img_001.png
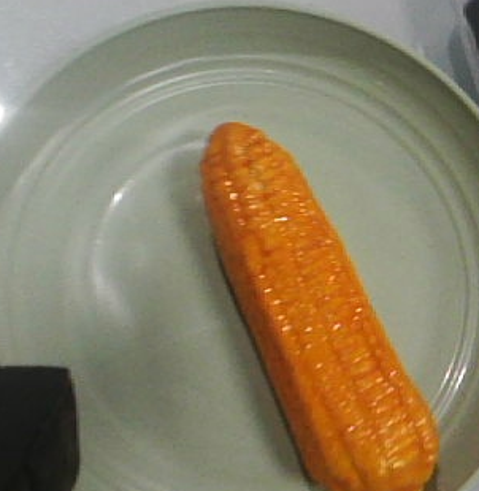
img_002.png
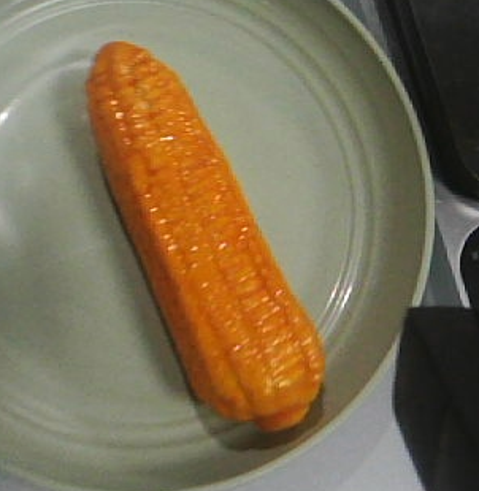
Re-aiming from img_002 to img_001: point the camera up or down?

Up.

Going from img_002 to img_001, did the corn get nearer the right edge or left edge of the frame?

Right edge.

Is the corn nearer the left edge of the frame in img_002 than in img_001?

Yes.

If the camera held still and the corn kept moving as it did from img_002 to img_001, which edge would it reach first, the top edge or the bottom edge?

The bottom edge.

